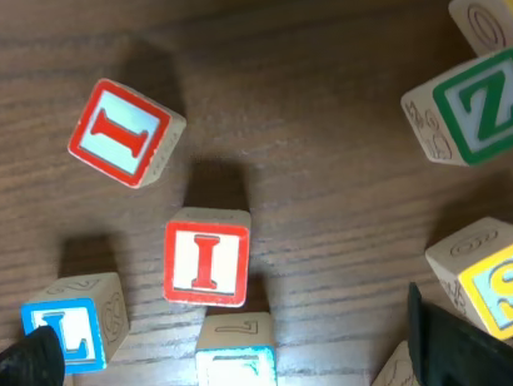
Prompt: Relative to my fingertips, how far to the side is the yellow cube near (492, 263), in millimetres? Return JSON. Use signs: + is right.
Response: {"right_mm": 92}

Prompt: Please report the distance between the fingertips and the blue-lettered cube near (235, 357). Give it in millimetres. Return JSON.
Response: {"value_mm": 60}

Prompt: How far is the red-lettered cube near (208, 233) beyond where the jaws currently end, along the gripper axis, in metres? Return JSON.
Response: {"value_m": 0.055}

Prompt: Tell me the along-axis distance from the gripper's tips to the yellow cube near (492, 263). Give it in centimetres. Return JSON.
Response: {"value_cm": 4.6}

